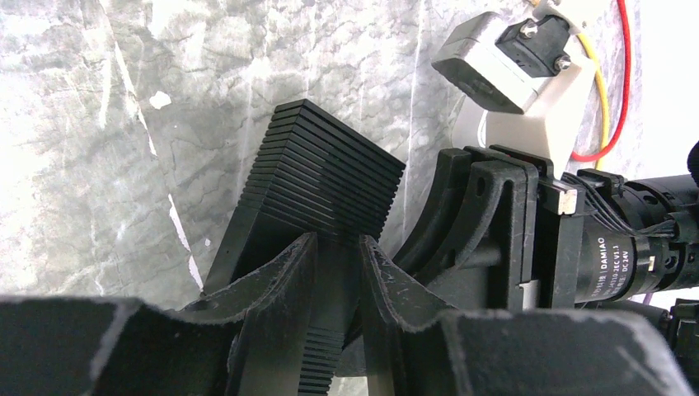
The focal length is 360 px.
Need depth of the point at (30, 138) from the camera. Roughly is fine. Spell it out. Twelve centimetres.
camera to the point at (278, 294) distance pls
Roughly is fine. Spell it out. Nine centimetres.
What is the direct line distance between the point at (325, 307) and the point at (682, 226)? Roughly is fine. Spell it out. Sixteen centimetres.
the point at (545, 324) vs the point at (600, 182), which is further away The point at (600, 182).
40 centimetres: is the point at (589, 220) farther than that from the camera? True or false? False.
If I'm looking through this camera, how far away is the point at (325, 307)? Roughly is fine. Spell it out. Sixteen centimetres.
